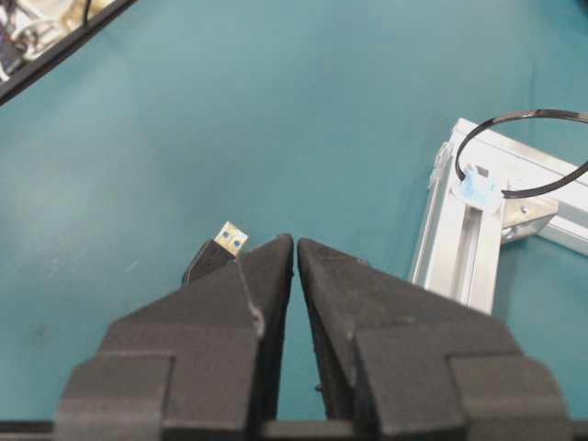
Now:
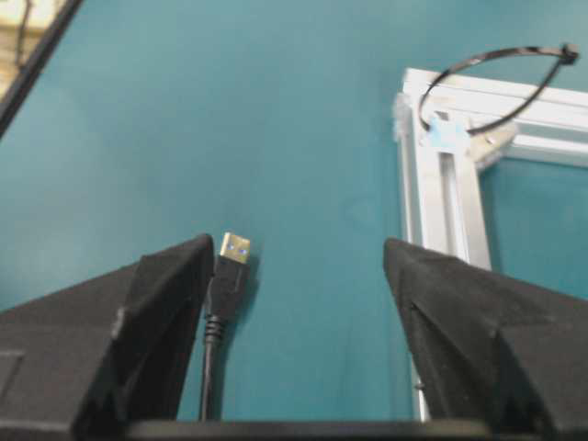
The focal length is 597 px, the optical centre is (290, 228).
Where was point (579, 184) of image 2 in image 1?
out of view
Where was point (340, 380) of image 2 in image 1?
[295, 403]
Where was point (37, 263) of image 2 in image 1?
[34, 197]
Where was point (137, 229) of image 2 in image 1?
[142, 194]
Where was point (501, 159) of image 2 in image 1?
[532, 235]
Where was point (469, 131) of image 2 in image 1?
[503, 192]
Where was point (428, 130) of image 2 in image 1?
[463, 179]
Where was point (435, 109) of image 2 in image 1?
[477, 164]
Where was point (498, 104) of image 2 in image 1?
[542, 177]
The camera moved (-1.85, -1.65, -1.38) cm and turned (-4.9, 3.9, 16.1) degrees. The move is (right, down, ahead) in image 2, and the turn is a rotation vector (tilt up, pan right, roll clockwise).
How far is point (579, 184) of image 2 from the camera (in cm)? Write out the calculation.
Match in image 1: out of view, so can't triangulate
Depth by eye: about 33.0 cm
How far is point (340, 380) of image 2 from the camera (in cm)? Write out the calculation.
Match in image 1: (295, 403)
Lens distortion: small
With the camera's turn undone = (295, 403) rotated by (4.9, -3.9, -16.1) degrees = (295, 347)
Shift in x = 295 - 340 = -45 px
Pixels from centre = 295 - 290 = 5 px
Depth = (focal length * move right - pixels from centre * move ahead) / shift = (597 * (-1.85) - 5 * (-1.38)) / (-45) = (-1104.45 - (-6.9)) / (-45) = -1097.55 / (-45) = 24.4 cm
